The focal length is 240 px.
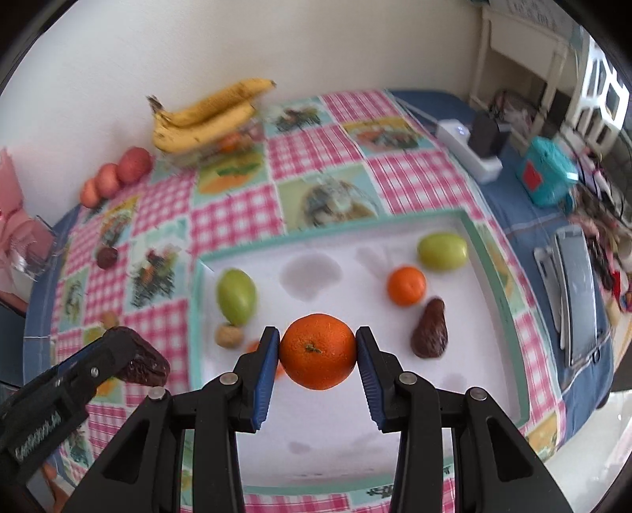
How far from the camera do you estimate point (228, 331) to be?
0.204 m

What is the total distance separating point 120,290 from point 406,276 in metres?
0.370

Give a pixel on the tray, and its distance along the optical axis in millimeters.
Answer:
[490,284], 195 millimeters

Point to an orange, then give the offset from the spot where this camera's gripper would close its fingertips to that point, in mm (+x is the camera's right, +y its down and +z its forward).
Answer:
(318,351), offset (0, 0, -24)

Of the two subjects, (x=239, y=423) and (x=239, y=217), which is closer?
(x=239, y=423)

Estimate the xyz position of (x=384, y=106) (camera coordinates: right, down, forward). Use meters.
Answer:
(0.131, -0.310, 0.364)

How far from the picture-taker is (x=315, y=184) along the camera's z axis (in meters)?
0.286

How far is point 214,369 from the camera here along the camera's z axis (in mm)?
209

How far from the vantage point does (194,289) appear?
220mm

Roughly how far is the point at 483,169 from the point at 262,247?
12.15 inches

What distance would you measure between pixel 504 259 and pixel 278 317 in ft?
0.859

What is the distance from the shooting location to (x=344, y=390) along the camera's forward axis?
190 millimetres

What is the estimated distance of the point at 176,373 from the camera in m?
0.214

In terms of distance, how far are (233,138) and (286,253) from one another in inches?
8.46

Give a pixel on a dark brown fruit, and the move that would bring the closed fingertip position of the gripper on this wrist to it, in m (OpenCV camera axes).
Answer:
(430, 329), offset (0.093, 0.011, 0.048)

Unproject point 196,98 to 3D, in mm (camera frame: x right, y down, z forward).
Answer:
(-234, -342, 346)

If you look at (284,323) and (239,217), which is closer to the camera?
(284,323)

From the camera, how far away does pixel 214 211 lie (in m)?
0.292

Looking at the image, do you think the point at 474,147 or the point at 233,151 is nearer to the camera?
the point at 474,147

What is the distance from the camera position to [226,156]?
0.346 m

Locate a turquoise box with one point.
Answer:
[546, 177]

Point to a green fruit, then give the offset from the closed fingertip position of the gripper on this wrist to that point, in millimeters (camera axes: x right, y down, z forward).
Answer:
(442, 251), offset (114, -54, 68)

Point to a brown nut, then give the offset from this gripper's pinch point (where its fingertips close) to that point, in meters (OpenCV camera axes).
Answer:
[229, 336], offset (-0.078, 0.022, 0.073)
